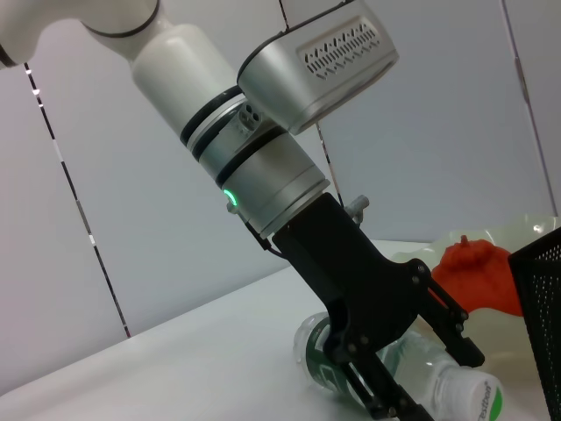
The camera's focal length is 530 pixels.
What's the as-the-crow-flies distance from the surface at (330, 220) to the surface at (278, 167)? [metres] Number only.
0.044
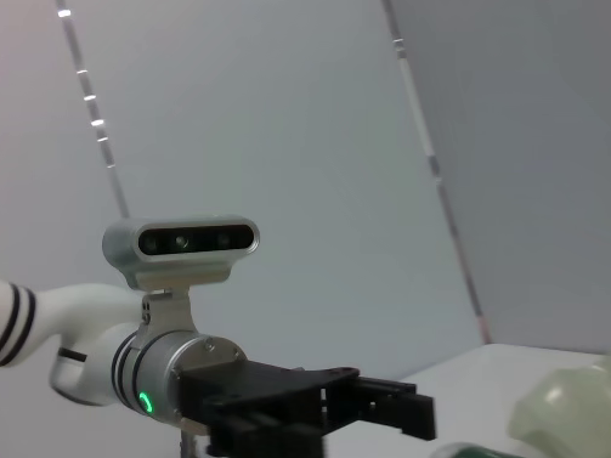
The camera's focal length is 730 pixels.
What's the as-the-crow-flies distance from the surface at (491, 431) to the surface at (606, 169)? [metres] Number only.
0.277
